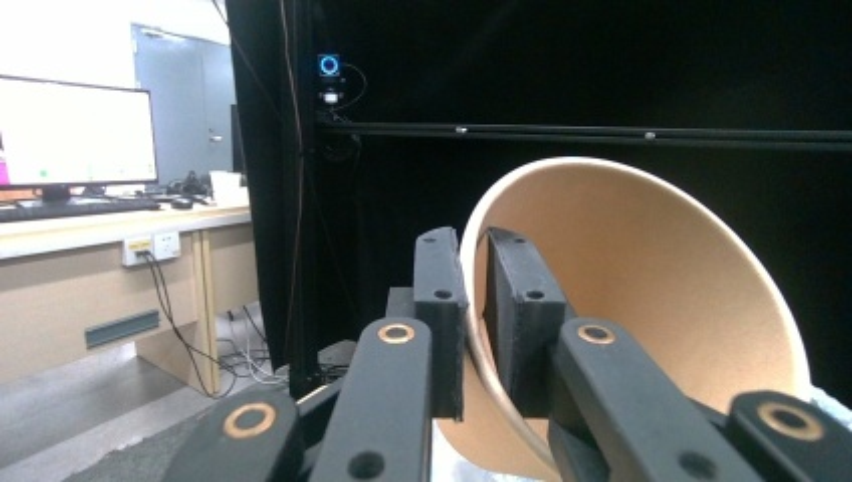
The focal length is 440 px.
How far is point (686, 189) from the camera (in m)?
1.03
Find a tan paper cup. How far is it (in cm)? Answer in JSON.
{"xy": [656, 268], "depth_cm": 17.1}
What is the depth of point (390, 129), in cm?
140.5
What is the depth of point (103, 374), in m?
1.83
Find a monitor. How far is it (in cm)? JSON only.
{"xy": [75, 125], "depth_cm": 149.6}
